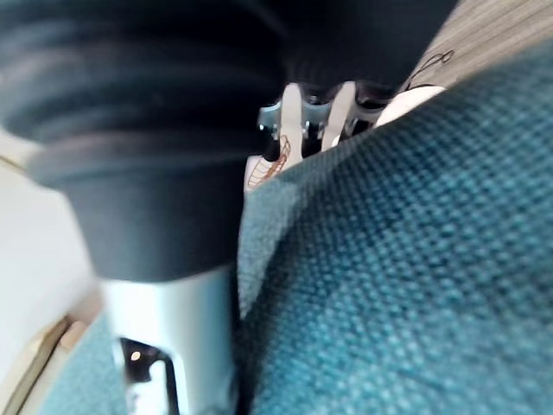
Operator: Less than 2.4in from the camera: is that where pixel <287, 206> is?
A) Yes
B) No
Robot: B
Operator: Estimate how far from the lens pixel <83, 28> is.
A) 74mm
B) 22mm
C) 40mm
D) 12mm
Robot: C
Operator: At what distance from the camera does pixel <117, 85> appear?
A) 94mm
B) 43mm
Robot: B
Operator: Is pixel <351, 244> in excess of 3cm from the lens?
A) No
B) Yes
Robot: B
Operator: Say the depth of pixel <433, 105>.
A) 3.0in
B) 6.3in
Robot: A
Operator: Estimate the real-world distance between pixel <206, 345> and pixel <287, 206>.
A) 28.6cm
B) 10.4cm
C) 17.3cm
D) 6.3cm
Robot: D
